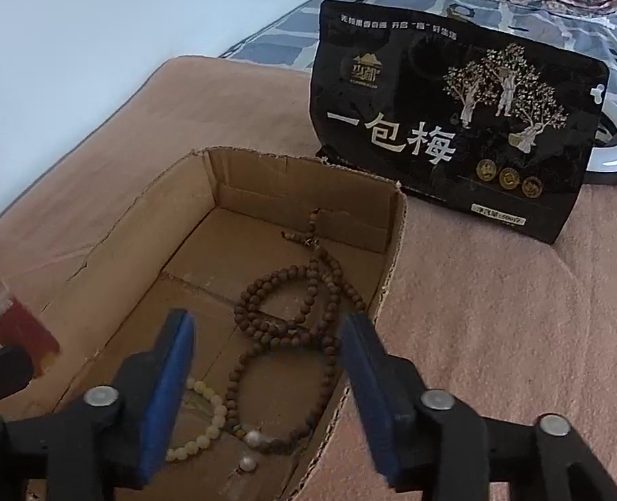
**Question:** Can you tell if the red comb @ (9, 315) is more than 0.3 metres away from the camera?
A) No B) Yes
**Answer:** A)

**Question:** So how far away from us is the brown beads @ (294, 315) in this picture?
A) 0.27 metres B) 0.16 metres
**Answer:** A)

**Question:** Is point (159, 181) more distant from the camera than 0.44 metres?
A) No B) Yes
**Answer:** A)

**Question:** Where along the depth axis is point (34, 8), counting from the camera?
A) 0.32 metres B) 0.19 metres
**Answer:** A)

